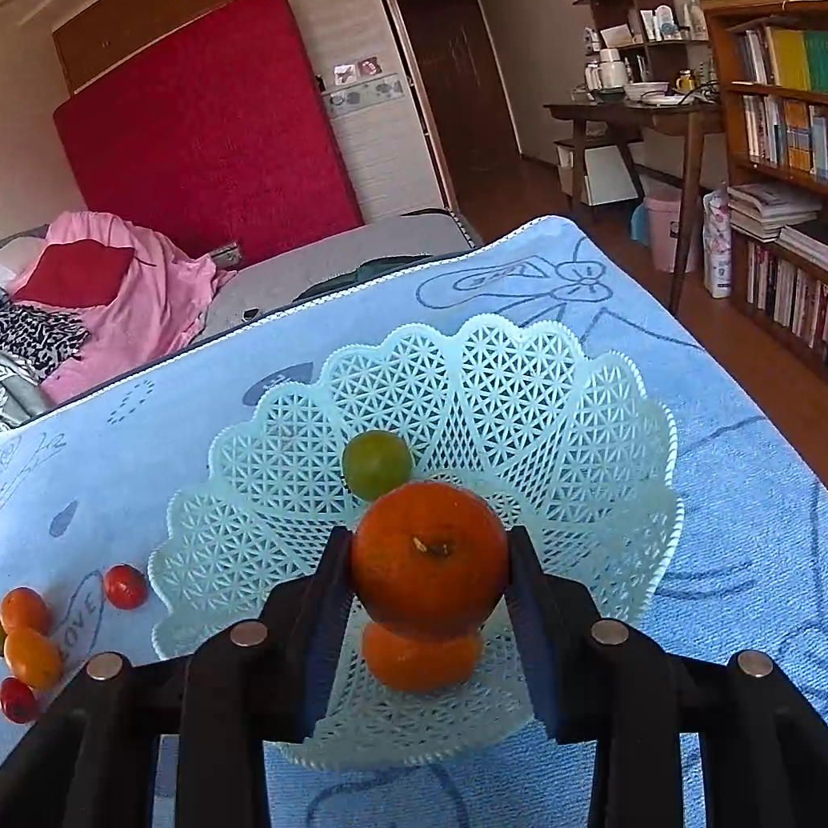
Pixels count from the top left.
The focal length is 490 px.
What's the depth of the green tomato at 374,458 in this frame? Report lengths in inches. 9.2
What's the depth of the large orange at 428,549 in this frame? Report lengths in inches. 4.0
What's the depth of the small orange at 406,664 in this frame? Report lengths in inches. 5.8
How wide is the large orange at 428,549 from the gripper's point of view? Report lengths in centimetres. 3.5
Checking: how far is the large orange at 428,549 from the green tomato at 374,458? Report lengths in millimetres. 133
